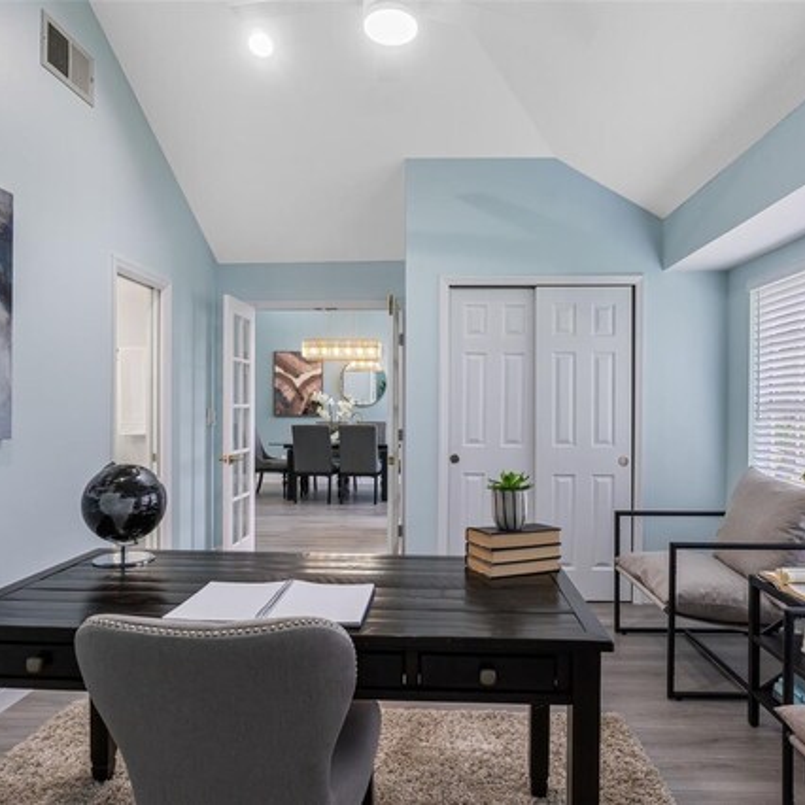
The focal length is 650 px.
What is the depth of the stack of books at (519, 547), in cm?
182.2
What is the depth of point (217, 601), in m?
1.531
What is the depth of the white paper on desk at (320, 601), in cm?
151.2
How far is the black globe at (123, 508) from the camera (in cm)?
183.7
